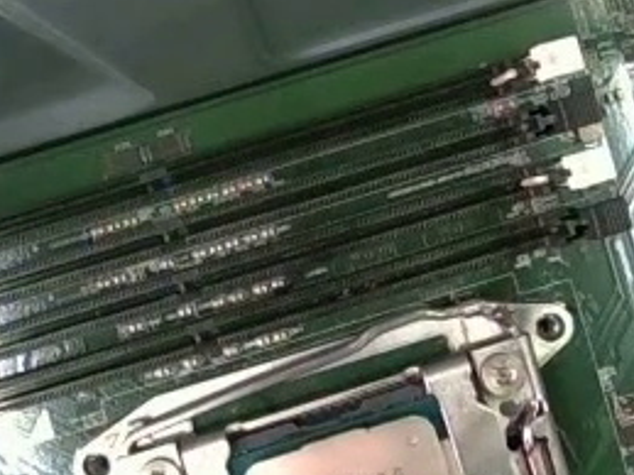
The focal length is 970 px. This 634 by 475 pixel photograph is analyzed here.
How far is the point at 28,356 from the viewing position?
19.4 cm

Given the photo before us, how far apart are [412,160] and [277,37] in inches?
1.68

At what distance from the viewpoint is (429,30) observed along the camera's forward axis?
190 millimetres

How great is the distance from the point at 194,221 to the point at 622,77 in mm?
91

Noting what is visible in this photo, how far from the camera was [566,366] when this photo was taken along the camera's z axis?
0.196 m

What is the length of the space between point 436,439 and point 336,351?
26 millimetres

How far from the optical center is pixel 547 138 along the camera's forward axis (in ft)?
0.614

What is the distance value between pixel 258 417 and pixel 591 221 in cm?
7.5

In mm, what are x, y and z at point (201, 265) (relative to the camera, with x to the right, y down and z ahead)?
(-23, 6, 193)

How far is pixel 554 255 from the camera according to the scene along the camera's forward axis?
0.195 metres

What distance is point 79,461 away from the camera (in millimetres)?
196

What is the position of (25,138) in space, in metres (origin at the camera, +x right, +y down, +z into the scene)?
(-0.056, -0.019, 0.188)

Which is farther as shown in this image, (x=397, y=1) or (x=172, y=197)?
(x=172, y=197)

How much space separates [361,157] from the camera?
0.192 meters

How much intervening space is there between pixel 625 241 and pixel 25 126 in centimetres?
11.8

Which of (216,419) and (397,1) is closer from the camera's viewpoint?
(397,1)

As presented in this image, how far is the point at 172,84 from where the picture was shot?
0.176 metres

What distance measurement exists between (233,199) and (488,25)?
0.200 feet

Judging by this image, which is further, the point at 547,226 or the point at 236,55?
the point at 547,226

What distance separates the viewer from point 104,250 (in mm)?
193

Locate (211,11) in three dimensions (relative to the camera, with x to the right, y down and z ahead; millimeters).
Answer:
(-14, -30, 130)
